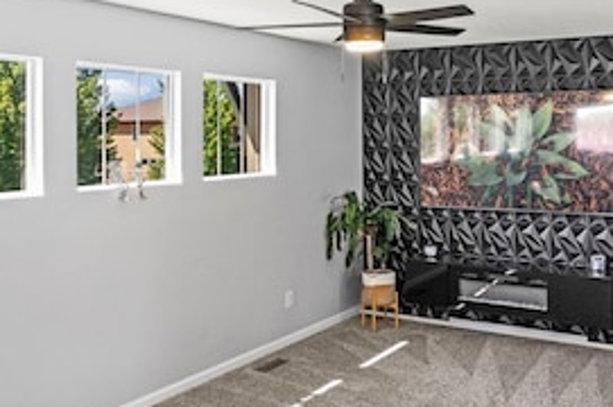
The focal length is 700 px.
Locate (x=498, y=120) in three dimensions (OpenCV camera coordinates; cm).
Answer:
(164, -70, 576)

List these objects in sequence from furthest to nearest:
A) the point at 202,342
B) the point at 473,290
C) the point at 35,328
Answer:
1. the point at 473,290
2. the point at 202,342
3. the point at 35,328

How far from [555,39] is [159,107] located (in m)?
3.12

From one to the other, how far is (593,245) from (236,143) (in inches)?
114

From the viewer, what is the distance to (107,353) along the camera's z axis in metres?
4.37

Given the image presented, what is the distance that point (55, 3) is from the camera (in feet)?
12.9

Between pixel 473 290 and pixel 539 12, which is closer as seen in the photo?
pixel 539 12

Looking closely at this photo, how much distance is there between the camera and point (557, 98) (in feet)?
17.8

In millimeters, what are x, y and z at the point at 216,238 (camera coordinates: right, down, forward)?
(-596, 223, 5050)

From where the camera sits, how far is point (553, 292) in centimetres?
540

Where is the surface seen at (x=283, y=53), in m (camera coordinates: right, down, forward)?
(-0.17, -1.20, 5.53)

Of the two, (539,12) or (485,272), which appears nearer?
(539,12)

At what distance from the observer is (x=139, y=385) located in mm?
4574

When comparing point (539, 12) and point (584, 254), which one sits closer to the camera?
point (539, 12)

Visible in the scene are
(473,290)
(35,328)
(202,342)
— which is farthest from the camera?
(473,290)

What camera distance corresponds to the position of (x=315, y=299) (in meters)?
6.01

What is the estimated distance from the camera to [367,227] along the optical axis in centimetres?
621

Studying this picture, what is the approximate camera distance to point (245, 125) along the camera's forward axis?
5.40 m

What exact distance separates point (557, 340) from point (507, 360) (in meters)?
0.66

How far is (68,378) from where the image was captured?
4.18 m

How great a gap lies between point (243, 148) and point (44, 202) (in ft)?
5.60

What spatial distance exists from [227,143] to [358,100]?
5.55 feet

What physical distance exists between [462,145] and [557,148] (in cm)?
85
